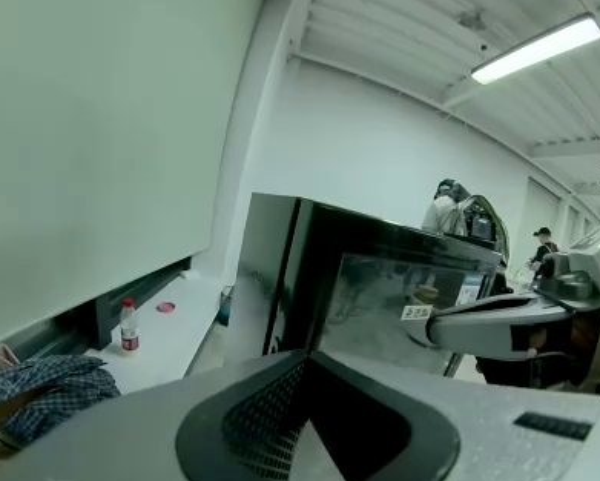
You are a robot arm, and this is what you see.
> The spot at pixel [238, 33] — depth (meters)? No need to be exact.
1.08 meters
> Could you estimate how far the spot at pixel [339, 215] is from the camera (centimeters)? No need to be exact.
21 centimeters
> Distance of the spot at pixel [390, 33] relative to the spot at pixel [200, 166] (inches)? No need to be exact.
88 inches
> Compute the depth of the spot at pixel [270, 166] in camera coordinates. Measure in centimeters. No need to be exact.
253 centimeters
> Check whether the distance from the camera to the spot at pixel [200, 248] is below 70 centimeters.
no
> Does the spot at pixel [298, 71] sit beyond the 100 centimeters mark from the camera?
yes
